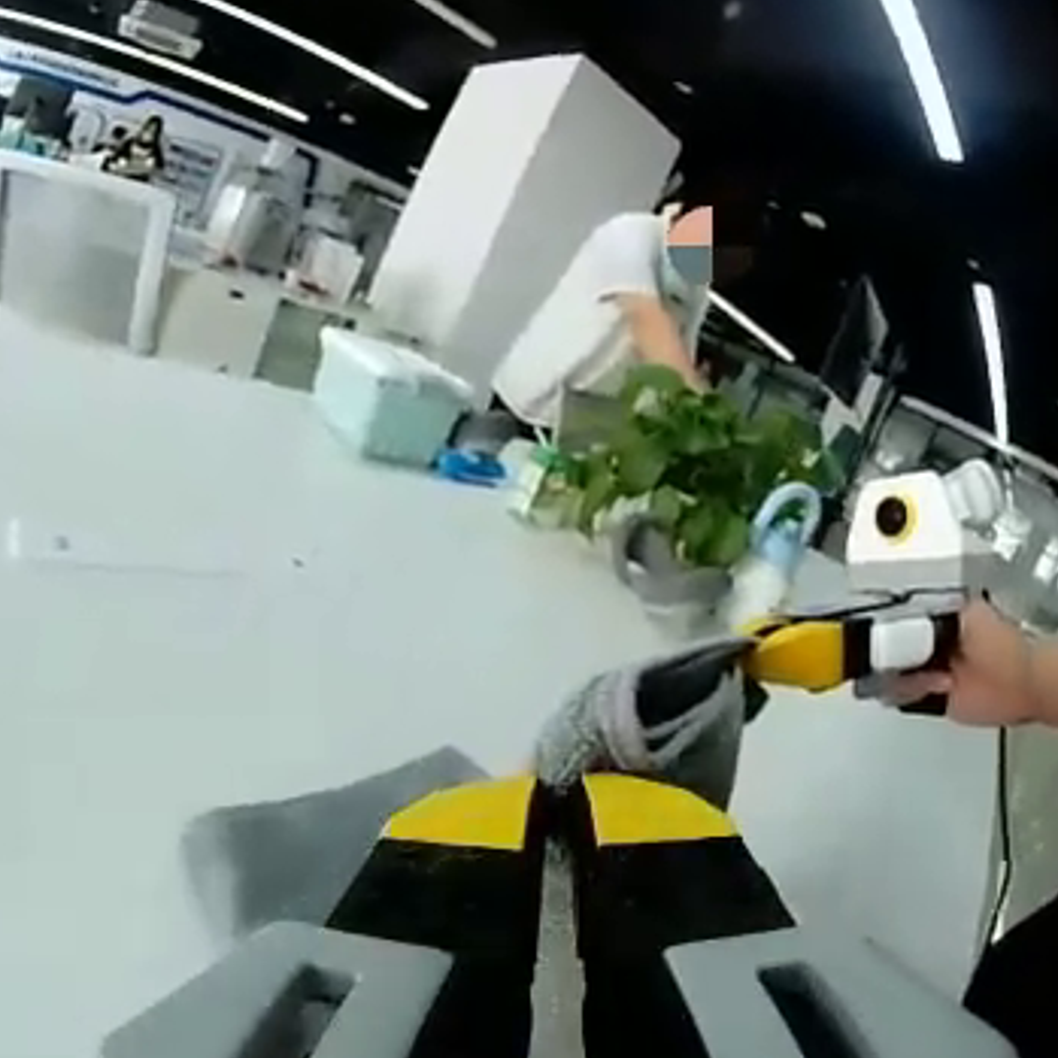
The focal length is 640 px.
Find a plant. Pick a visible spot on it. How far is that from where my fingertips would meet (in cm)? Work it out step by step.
Where the fingertips would meet: pixel (566, 729), depth ≈ 12.4 cm
Plant: pixel (686, 456), depth ≈ 80.5 cm
Forward = object depth - fingertip depth = 80.5 - 12.4 = 68.1 cm
Right of the fingertips ≈ 13.9 cm
Down from the fingertips ≈ -8.3 cm
Straight-line distance = √(forward² + right² + down²) = √(68.1² + 13.9² + (-8.3)²) = 70.0 cm
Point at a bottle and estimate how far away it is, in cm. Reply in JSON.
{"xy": [780, 535], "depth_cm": 80.7}
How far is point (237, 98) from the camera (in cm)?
461.3
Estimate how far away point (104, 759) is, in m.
0.220
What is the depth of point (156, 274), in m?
0.857
